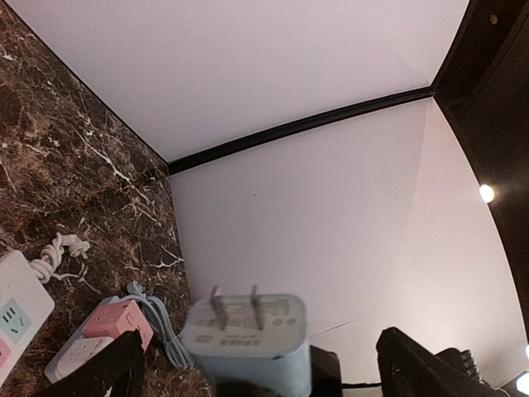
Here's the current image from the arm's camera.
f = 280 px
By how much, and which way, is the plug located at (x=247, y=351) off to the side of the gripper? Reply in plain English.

5mm to the left, roughly.

